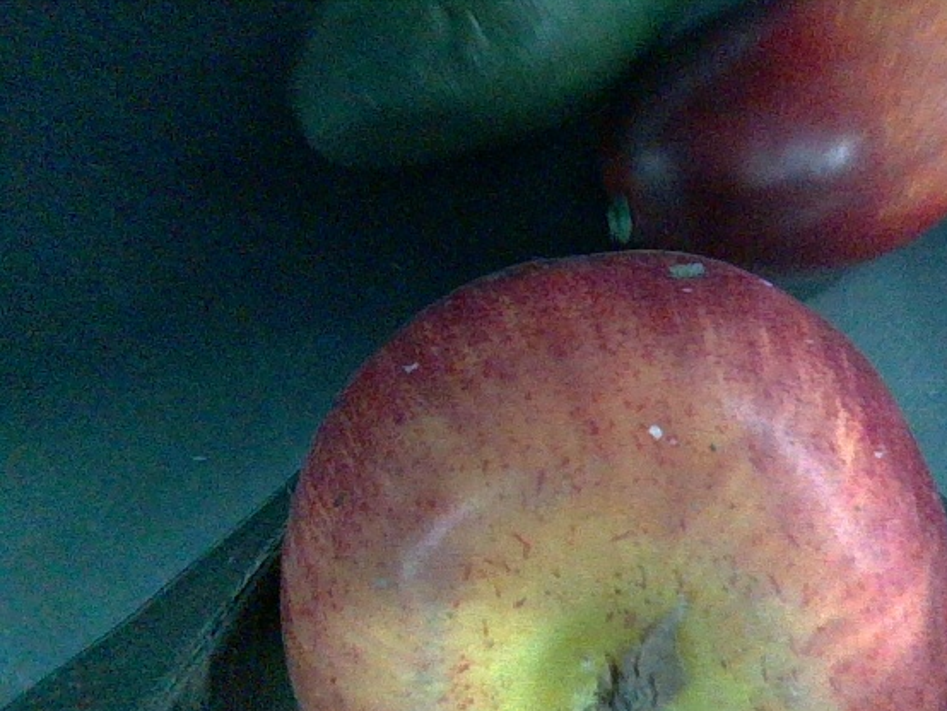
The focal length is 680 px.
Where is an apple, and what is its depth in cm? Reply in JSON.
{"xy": [617, 496], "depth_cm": 5.6}
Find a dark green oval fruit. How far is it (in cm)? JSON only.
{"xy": [469, 26], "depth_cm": 12.7}
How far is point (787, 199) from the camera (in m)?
0.124
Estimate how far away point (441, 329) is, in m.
0.065
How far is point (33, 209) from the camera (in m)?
0.186
